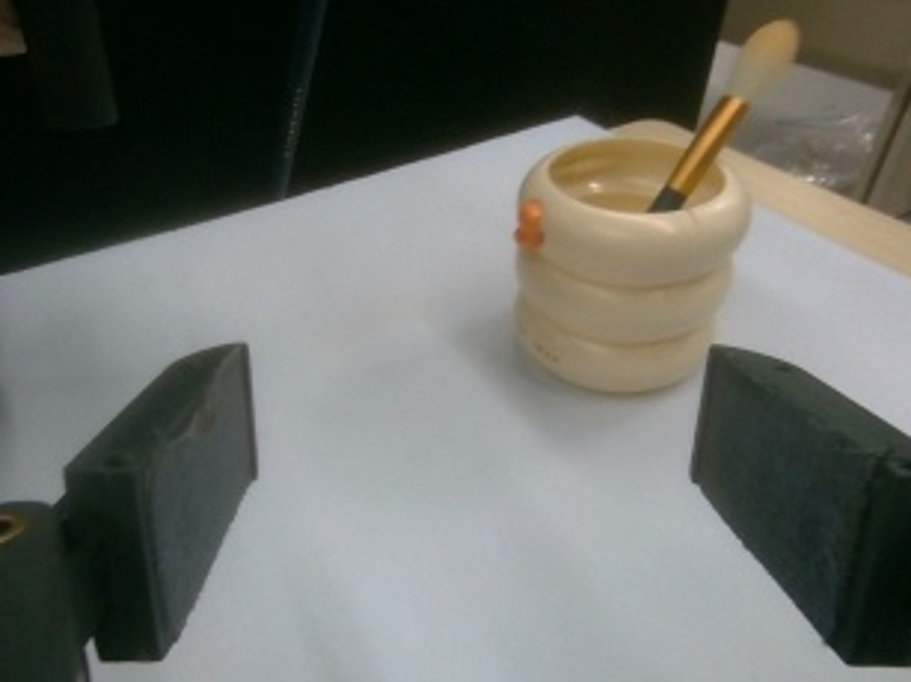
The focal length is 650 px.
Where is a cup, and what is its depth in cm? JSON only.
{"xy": [621, 268], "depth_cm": 27.1}
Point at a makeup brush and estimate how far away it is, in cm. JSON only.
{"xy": [767, 54], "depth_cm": 27.4}
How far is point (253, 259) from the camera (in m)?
0.440
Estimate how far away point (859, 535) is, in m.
0.068
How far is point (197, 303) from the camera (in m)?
0.406
